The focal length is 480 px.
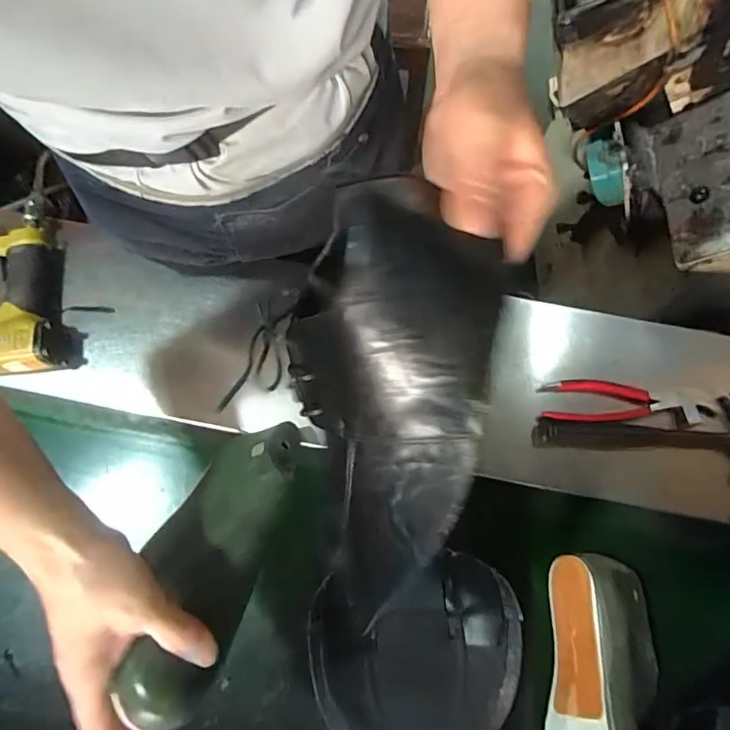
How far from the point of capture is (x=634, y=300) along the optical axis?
858 millimetres

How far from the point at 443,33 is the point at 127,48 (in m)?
0.186

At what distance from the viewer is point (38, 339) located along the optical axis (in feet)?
1.689

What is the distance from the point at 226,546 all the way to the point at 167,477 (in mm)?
212

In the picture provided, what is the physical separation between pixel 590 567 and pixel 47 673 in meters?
0.569

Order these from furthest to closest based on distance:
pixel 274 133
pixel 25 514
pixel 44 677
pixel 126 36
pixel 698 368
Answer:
pixel 698 368, pixel 44 677, pixel 274 133, pixel 25 514, pixel 126 36

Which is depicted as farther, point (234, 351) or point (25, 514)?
point (234, 351)

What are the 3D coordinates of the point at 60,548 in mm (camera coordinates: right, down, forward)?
(-181, 109, 281)

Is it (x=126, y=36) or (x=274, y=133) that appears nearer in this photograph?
(x=126, y=36)

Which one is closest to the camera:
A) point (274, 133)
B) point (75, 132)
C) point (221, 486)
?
point (75, 132)

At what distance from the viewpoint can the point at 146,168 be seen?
372mm

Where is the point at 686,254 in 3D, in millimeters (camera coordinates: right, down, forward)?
(451, -154, 687)

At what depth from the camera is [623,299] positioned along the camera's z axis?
87.2 centimetres

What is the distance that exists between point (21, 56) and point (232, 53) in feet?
0.352

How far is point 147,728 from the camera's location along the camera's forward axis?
0.292 metres

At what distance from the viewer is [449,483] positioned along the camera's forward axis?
24.2 centimetres

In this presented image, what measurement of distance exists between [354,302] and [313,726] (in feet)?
1.529

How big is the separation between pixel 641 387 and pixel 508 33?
1.394ft

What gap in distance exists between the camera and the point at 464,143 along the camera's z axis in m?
0.240

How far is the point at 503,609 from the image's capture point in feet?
1.549

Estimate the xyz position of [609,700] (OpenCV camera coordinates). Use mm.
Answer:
(213, 294, 417)

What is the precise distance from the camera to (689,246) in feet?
2.225

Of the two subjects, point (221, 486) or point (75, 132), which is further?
point (221, 486)
